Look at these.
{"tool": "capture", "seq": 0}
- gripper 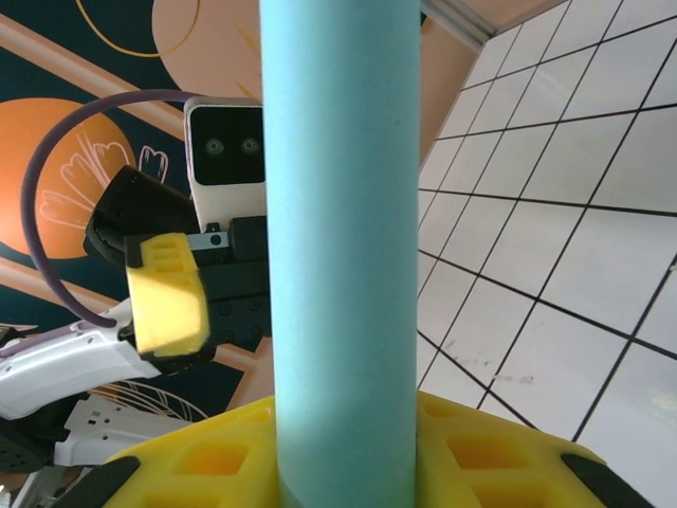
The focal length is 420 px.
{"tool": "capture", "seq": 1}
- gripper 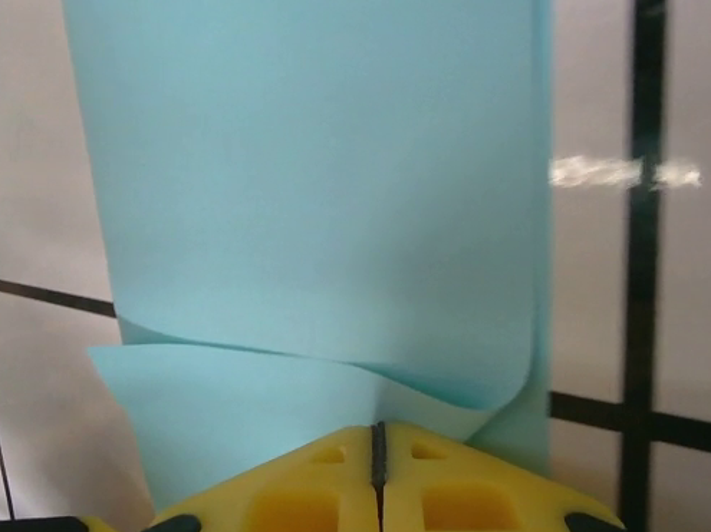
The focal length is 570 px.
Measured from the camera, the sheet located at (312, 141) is 0.09m away.
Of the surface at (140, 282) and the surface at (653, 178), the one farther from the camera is the surface at (140, 282).
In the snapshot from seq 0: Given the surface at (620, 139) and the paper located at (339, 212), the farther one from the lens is the surface at (620, 139).
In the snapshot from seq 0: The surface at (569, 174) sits 0.43m from the camera.
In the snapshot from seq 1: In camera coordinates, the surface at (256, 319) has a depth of 0.11m.
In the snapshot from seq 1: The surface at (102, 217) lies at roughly 0.13m from the camera.
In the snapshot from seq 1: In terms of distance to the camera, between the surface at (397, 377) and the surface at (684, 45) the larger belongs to the surface at (397, 377).
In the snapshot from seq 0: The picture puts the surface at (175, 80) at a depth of 0.68m.
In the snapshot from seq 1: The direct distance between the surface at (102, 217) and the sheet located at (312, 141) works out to 0.07m.
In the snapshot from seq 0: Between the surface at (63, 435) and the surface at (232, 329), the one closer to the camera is the surface at (232, 329).
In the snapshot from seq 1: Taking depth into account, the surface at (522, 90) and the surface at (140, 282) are 0.09m apart.
